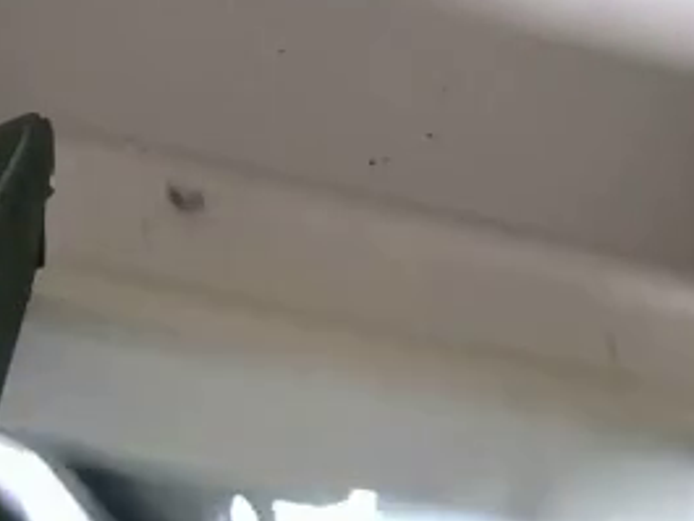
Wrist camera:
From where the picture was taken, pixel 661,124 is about 0.306 m away.
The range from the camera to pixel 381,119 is 0.300 m.
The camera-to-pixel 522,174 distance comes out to 0.306 m.
